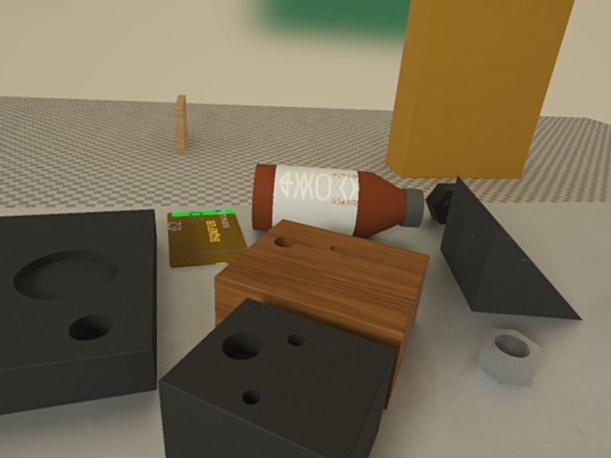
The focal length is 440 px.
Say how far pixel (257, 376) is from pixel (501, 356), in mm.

128

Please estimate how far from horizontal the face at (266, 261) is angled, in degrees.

0

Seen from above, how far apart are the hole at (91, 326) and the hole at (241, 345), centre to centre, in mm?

77

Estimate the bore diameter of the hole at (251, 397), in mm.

6

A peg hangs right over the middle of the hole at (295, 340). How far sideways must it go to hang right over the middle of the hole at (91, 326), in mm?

94

